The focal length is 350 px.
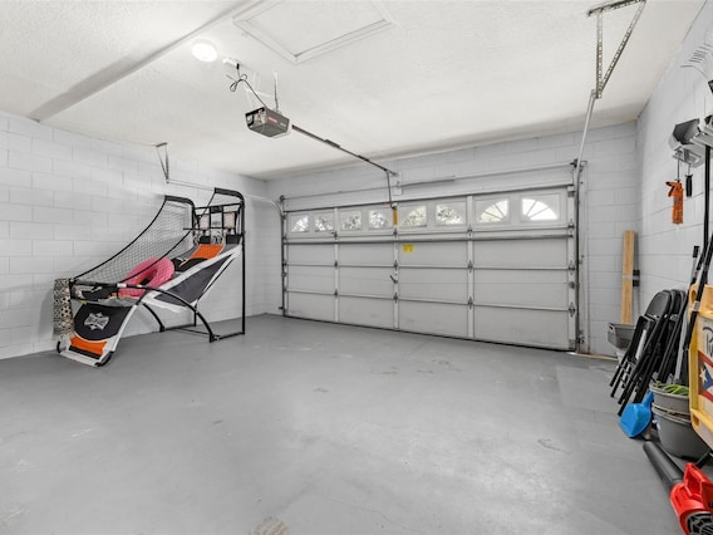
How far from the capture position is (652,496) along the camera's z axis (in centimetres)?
173

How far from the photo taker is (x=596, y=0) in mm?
2247

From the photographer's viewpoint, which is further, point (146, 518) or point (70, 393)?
point (70, 393)

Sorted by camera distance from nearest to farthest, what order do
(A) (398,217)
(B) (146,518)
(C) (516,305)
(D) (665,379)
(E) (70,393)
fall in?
(B) (146,518) < (D) (665,379) < (E) (70,393) < (C) (516,305) < (A) (398,217)

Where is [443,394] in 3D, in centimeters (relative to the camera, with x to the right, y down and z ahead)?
(74, 109, 299)

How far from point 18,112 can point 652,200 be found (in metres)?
6.90

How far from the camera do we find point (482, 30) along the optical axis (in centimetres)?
252

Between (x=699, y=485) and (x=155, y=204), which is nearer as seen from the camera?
(x=699, y=485)

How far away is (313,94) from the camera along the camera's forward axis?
346cm

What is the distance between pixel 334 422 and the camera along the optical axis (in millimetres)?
2439

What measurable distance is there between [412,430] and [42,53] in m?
4.06

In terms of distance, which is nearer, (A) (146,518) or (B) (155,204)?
(A) (146,518)

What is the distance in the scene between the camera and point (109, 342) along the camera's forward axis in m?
3.63

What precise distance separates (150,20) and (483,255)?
4480 millimetres

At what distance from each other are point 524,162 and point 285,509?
15.9ft

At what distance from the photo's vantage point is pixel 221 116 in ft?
12.9

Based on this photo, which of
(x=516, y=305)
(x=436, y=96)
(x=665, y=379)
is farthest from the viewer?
(x=516, y=305)

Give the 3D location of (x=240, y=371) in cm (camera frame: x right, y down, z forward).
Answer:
(-121, 107, 352)

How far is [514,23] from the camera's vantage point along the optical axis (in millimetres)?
2451

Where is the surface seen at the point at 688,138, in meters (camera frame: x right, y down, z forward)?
(2.00, -0.78, 2.19)

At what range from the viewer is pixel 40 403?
264 centimetres

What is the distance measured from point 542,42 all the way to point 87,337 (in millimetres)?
5241

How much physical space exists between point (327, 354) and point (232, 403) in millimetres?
1639
